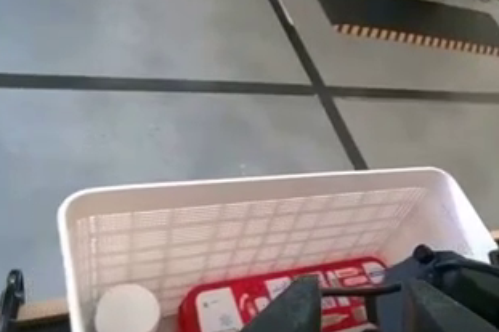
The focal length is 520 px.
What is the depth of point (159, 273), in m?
0.460
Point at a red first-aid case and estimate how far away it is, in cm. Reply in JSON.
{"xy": [222, 305], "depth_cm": 49.8}
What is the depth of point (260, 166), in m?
1.967
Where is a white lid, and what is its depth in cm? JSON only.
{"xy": [129, 305], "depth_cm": 43.0}
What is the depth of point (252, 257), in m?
0.503
